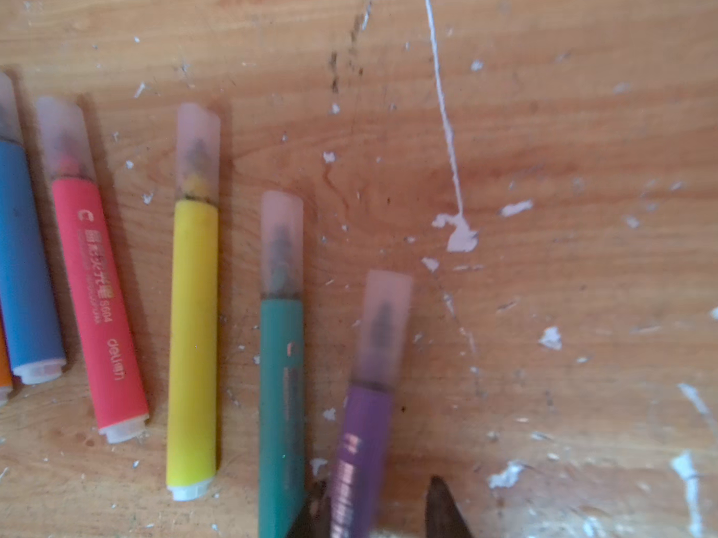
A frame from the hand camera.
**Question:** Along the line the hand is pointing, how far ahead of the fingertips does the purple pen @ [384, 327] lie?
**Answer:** roughly 5 centimetres

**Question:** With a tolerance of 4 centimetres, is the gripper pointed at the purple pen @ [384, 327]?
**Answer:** yes

